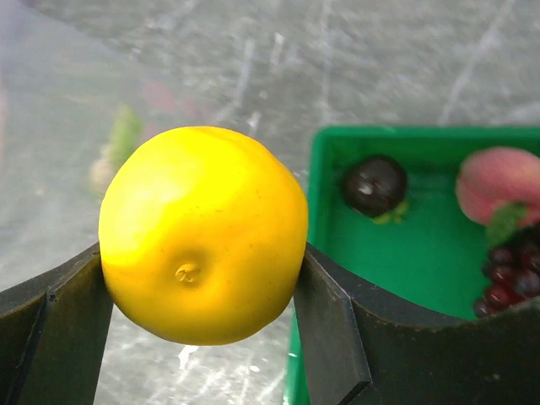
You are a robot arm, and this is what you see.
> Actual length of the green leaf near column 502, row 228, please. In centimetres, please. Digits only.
4.4
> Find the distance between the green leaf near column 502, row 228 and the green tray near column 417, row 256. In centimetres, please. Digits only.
8.1
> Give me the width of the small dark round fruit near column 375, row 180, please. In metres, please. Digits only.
0.062
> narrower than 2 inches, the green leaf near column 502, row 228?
yes
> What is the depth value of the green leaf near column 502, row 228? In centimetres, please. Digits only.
31.1
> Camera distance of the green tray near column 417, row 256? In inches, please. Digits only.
14.7
